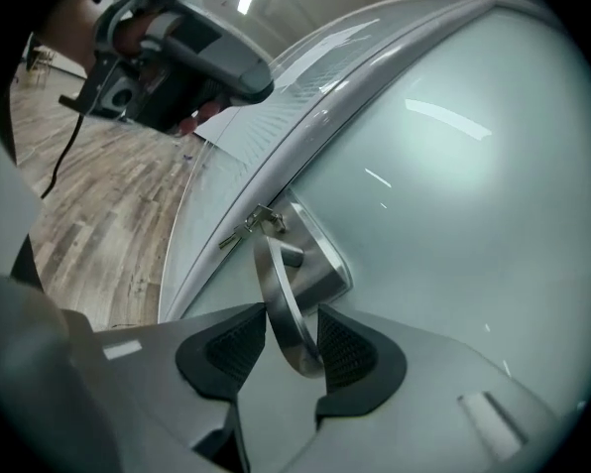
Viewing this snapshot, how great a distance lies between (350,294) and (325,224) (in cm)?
8.1

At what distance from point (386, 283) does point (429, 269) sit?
36mm

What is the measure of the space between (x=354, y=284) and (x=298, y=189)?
15.2 centimetres

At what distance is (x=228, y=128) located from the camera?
802 millimetres

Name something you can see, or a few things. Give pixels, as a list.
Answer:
- small key [262, 213]

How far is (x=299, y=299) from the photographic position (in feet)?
0.435

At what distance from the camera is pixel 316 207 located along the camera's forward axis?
186 mm

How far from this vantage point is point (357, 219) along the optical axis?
14.5cm

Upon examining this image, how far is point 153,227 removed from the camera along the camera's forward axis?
984mm

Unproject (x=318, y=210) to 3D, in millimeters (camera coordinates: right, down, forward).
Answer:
(29, -32, 183)

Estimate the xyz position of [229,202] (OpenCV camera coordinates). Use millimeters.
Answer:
(-122, -63, 259)

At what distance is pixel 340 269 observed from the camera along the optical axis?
0.133 metres

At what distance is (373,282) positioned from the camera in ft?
0.387

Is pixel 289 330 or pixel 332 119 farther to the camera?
pixel 332 119

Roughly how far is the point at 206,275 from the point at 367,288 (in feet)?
1.047

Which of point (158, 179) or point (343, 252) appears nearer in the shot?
point (343, 252)

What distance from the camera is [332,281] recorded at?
13.5 cm

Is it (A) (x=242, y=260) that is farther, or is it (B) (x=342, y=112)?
(A) (x=242, y=260)
